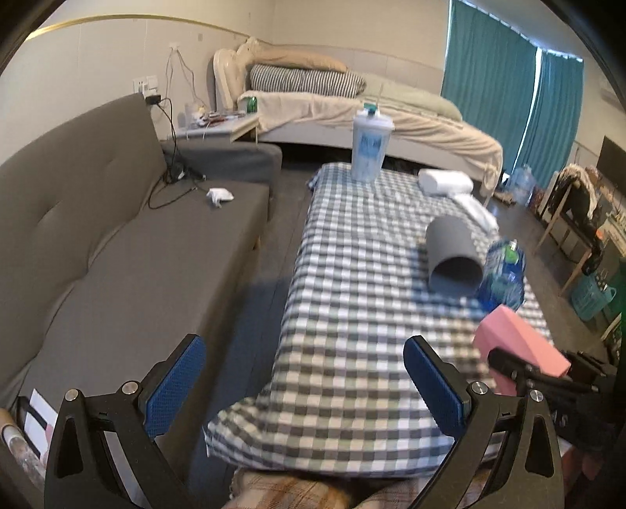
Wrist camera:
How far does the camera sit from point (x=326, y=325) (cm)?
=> 23.1 centimetres.
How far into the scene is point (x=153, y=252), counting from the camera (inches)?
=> 23.0 inches.
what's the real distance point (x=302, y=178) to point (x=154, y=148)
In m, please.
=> 1.057 metres.
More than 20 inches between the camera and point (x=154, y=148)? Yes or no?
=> Yes.
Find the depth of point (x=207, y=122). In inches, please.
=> 39.7 inches.
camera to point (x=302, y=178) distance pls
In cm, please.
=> 161.5 centimetres.
